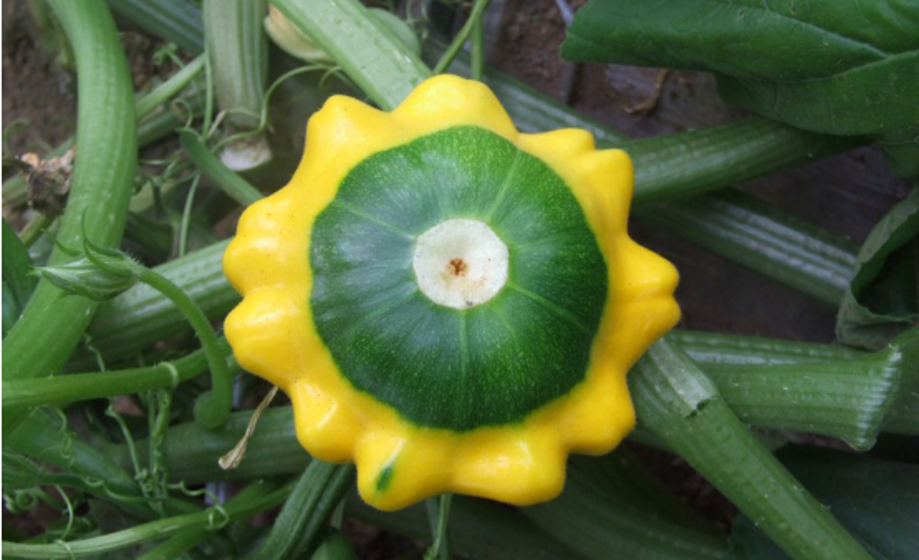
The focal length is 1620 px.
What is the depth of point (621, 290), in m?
0.41
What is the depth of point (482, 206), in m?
0.39
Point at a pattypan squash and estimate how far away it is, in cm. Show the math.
Position in the image: (449, 295)
Endpoints: (257, 202), (625, 385)
Apparent span = √((625 − 257)² + (385 − 202)²) = 411 px
Real span ≈ 10.0 cm
Distance = focal length × real span / apparent span = 1620 × 10.0 / 411 = 39.4 cm
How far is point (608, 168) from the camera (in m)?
0.42
